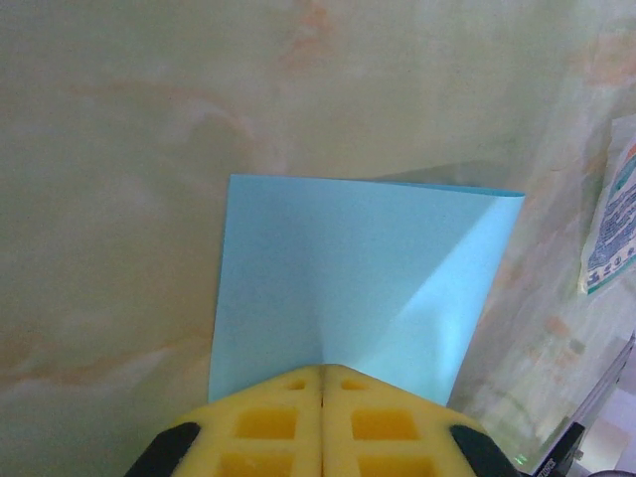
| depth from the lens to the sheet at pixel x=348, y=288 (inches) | 3.4 |
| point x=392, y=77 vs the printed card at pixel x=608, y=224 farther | printed card at pixel x=608, y=224 |
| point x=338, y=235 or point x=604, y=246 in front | point x=338, y=235 |
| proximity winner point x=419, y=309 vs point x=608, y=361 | point x=419, y=309 |
